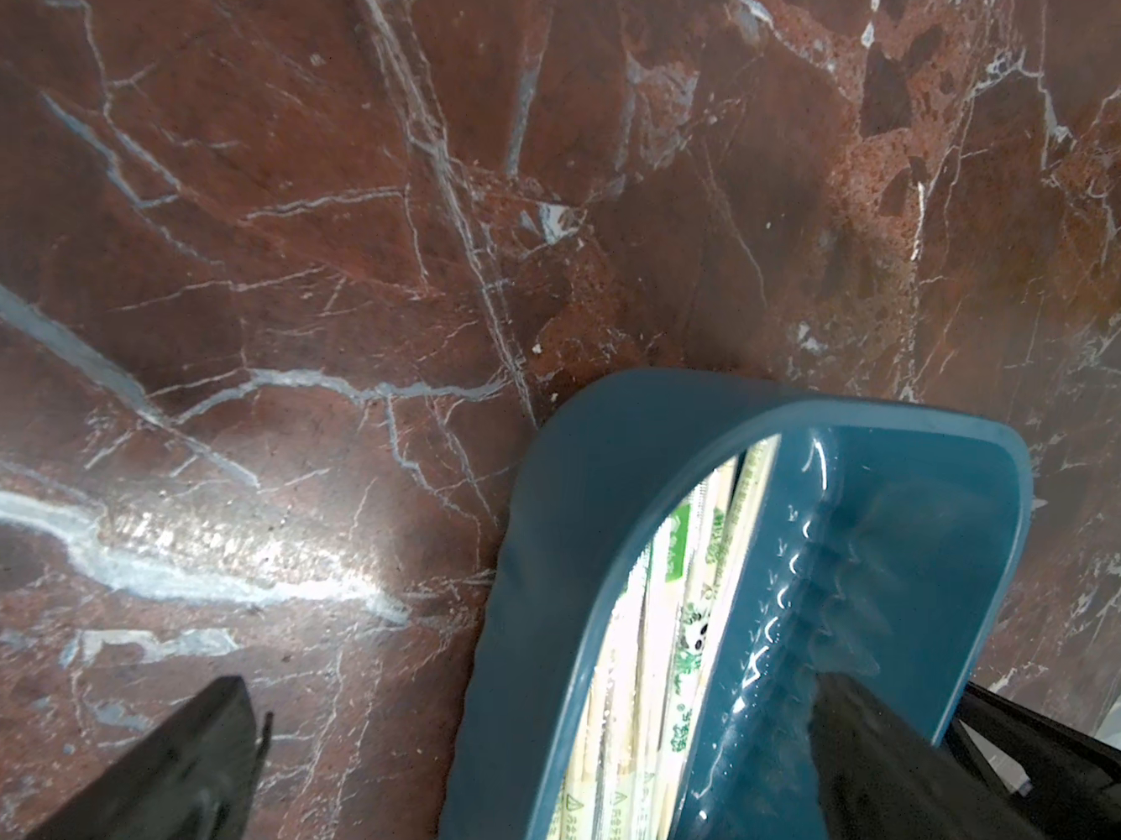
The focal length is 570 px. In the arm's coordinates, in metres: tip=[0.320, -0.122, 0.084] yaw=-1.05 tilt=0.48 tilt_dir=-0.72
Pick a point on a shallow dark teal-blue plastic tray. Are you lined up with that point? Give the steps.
Shallow dark teal-blue plastic tray: at (894, 518)
Spot straight below the gripper: (412, 499)
Offset right in the image ≈ 0.168 m
Offset up in the image ≈ -0.032 m
Image right, in the arm's axes = (cos(yaw), sin(yaw)) = (cos(-1.05), sin(-1.05)) = (0.498, -0.867)
Image up, in the arm's axes = (-sin(yaw), cos(yaw)) = (0.867, 0.498)
Move = offset right × image right + offset up × image up = 0.168 × (0.498, -0.867) + (-0.032) × (0.867, 0.498) = (0.056, -0.162) m
Target = tip + move = (0.320, -0.122) + (0.056, -0.162) = (0.376, -0.284) m
Distance to move = √(0.056² + (-0.162)²) = 0.171 m
Lined up (within 0.02 m)? 0.171 ≥ 0.02, so no
